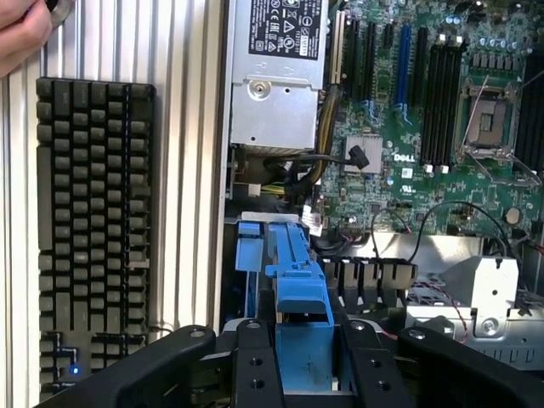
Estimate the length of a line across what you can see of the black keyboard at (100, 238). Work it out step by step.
Physical size ≈ 12.2 cm
Edge pixels: (38, 238), (149, 238)
Size in the image = 149 - 38 = 111 px
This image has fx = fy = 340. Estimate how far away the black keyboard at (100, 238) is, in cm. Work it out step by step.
Depth = focal length × physical size / size in the image = 340 × 12.2 / 111 = 37.4 cm
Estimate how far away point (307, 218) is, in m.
0.346
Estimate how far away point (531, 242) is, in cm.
41.4
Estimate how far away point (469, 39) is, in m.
0.400
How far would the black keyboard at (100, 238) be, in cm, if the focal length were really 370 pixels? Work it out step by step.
Depth = focal length × physical size / size in the image = 370 × 12.2 / 111 = 40.7 cm
